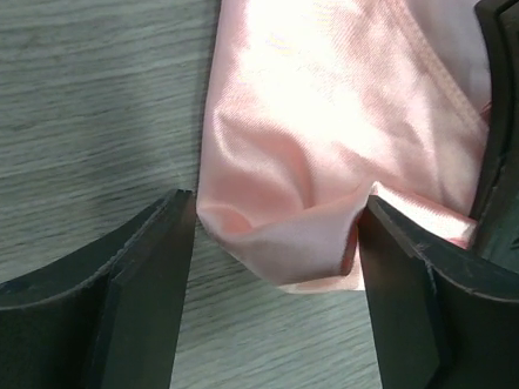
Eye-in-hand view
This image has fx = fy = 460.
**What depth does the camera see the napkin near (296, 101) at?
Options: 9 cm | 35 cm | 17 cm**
17 cm

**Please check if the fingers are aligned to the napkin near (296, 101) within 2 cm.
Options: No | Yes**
Yes

